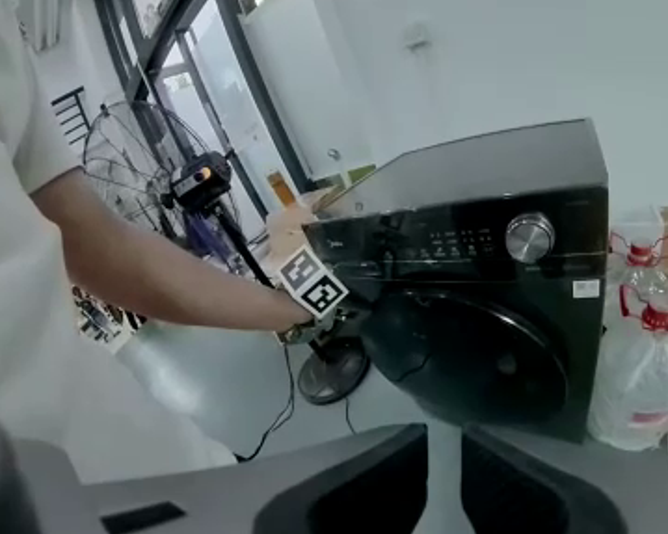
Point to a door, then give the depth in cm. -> (473, 347), 44.7 cm
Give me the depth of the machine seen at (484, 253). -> Roughly 36.0 cm.
